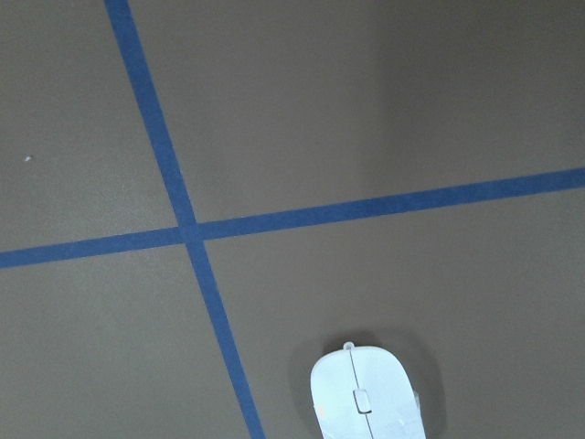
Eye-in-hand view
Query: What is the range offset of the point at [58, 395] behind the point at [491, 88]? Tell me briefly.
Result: My estimate is 10.8 cm.
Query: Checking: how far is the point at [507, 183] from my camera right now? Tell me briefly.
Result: Approximately 20.4 cm.
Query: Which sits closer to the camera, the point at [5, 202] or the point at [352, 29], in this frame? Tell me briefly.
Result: The point at [352, 29] is closest.
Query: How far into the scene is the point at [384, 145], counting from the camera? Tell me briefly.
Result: Approximately 20.0 cm.
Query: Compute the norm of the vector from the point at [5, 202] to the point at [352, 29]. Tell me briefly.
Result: It comes to 19.9 cm.
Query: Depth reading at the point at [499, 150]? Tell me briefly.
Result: The point at [499, 150] sits about 19.8 cm away.
